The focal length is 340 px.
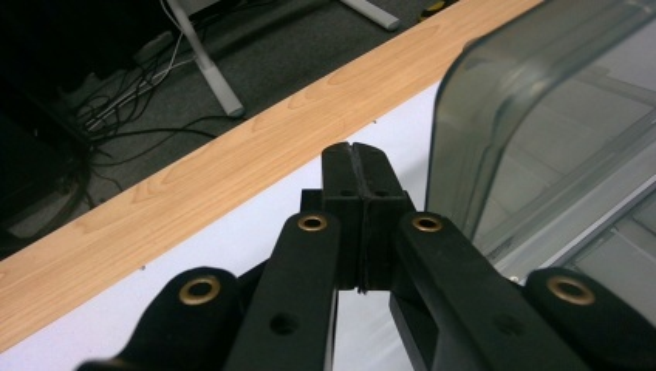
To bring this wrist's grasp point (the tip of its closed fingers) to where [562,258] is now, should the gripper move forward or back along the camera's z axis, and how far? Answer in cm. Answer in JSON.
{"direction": "forward", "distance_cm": 3.5}

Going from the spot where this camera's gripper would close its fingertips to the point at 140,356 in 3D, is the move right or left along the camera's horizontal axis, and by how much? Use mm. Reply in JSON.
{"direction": "left", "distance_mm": 38}

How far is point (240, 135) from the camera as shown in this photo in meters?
0.315

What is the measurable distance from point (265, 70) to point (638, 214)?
4.676 ft

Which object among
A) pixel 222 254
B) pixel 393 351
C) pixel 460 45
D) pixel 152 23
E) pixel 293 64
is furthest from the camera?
pixel 152 23

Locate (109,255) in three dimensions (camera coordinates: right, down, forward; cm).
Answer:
(-17.2, 5.6, 26.3)

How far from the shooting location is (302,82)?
1358mm

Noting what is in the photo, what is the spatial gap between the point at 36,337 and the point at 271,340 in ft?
0.830

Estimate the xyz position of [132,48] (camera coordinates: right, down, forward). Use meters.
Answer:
(-0.959, -0.674, 1.642)

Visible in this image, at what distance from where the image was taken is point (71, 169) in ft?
3.822

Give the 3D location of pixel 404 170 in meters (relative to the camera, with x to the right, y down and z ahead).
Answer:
(0.055, -0.010, 0.237)

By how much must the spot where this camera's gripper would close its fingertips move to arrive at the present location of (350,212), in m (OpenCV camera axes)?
(-0.004, 0.001, -0.026)

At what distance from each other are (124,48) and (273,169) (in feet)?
5.751

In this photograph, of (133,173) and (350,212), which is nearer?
(350,212)

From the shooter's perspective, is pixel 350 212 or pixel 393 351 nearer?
pixel 350 212

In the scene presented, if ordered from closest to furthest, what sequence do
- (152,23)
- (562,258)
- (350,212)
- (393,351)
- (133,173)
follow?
(350,212)
(562,258)
(393,351)
(133,173)
(152,23)

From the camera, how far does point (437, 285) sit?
0.195 ft

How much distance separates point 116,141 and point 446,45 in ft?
4.613

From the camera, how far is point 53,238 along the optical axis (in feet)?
0.925

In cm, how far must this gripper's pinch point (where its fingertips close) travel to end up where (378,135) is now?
15.7

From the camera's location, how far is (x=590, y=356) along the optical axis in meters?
0.048

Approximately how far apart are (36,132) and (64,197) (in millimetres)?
241

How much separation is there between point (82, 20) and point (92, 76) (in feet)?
0.900

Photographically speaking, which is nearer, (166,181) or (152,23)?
(166,181)

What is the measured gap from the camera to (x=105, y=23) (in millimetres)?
1511

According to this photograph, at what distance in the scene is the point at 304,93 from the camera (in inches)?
13.13

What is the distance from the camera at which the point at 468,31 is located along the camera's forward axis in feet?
1.132
